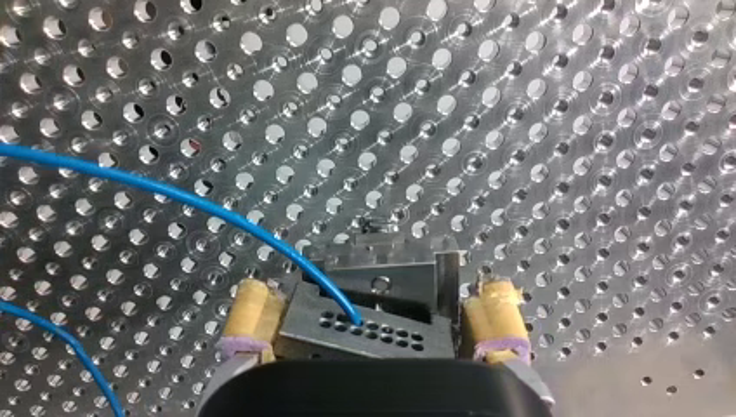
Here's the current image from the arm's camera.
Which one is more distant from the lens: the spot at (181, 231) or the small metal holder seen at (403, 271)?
spot at (181, 231)

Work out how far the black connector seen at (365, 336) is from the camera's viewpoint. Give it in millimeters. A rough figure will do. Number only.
124

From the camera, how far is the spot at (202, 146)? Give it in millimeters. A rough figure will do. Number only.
242

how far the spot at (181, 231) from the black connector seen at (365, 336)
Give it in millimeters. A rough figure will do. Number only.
167

